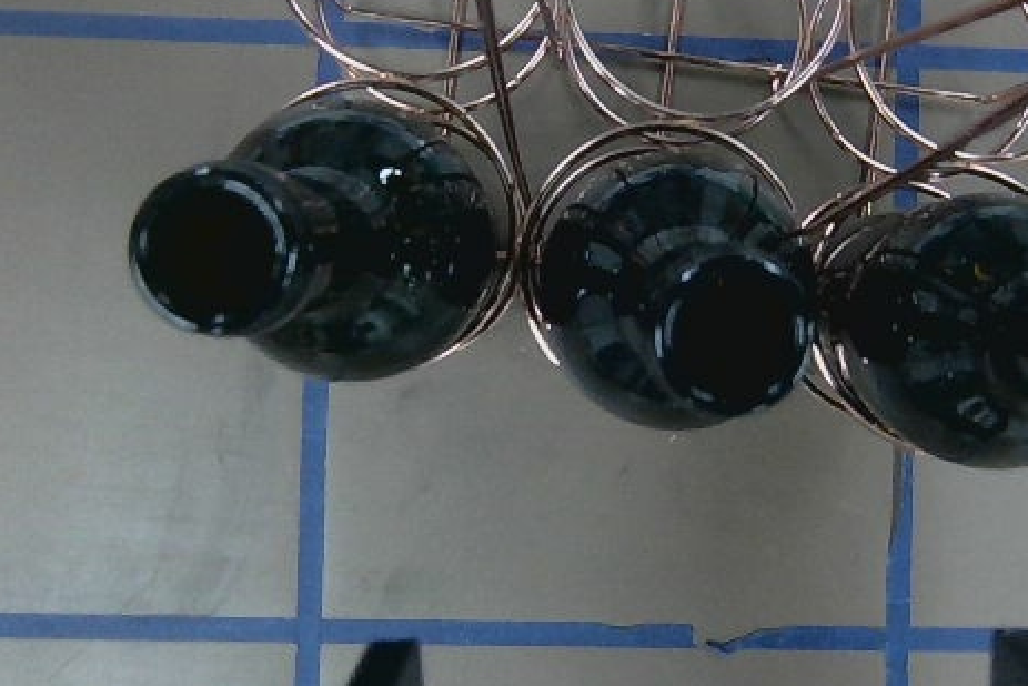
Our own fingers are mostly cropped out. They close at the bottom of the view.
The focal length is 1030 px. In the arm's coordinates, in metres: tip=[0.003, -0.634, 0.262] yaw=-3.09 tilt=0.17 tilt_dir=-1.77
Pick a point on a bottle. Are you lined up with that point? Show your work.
Bottle: pixel (991, 329)
Going straight down, the gripper lands at: (631, 479)
Error right in the picture ≈ 0.076 m
Error up in the picture ≈ 0.053 m
Picture right, in the arm's axes = (cos(yaw), sin(yaw)) = (cos(-3.09), sin(-3.09)) = (-0.999, -0.052)
Picture up, in the arm's axes = (-sin(yaw), cos(yaw)) = (0.052, -0.999)
Move = error right × picture right + error up × picture up = 0.076 × (-0.999, -0.052) + 0.053 × (0.052, -0.999) = (-0.073, -0.057) m
Target = tip + move = (0.003, -0.634) + (-0.073, -0.057) = (-0.070, -0.691) m
Distance to move = √((-0.073)² + (-0.057)²) = 0.093 m
Lined up (within 0.02 m)? 0.093 ≥ 0.02, so no
